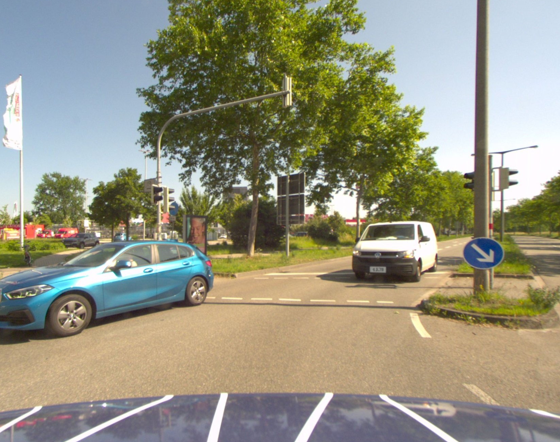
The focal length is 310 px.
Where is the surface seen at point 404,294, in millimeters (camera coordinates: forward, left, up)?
(8917, -3198, -1976)

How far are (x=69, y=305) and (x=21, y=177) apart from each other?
2015cm

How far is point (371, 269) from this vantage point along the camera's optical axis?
10.6 m

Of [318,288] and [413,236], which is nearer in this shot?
[318,288]

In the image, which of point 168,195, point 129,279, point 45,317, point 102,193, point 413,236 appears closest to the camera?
point 45,317

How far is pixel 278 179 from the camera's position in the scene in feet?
63.5

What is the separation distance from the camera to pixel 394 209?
43045mm

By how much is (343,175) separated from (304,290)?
18.7 metres

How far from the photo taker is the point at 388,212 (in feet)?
125

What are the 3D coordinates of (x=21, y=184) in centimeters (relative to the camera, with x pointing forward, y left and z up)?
(1808, 1715, 252)

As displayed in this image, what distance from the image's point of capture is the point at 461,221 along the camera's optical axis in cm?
8582

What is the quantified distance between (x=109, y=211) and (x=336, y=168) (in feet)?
68.2

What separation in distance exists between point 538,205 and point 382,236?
293 ft

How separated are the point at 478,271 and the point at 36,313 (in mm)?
7510

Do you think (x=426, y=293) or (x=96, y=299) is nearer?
(x=96, y=299)

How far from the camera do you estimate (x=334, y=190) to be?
30112 millimetres

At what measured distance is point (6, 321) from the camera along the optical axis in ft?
11.8

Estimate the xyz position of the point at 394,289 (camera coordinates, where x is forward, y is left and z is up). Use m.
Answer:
(9.49, -3.15, -1.99)

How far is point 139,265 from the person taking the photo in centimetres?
567

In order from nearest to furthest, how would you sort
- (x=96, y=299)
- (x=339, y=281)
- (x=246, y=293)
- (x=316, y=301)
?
(x=96, y=299) → (x=316, y=301) → (x=246, y=293) → (x=339, y=281)

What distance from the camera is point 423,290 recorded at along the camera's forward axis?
31.0 ft

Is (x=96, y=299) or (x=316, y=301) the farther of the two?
(x=316, y=301)

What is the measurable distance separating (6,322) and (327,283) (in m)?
8.59
